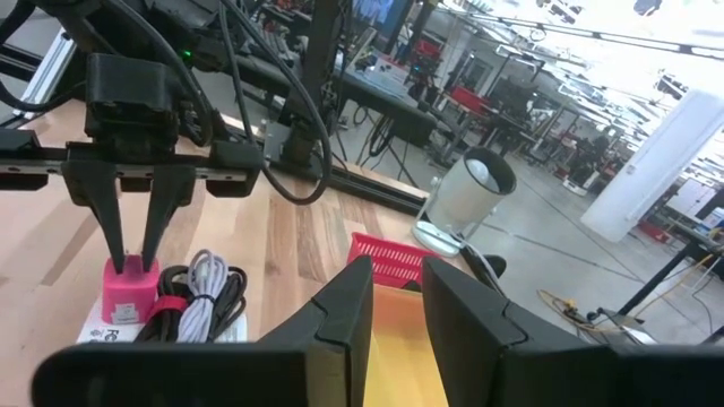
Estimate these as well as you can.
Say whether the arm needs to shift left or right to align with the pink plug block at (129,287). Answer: left
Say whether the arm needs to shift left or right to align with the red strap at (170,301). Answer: left
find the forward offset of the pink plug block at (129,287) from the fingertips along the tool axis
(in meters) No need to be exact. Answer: 0.12
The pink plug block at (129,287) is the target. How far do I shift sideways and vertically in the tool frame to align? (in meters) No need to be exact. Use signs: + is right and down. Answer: [-0.17, 0.09]
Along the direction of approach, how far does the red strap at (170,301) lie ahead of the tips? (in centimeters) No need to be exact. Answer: 13
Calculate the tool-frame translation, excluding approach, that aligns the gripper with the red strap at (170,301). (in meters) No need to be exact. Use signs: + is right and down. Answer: [-0.16, 0.11]
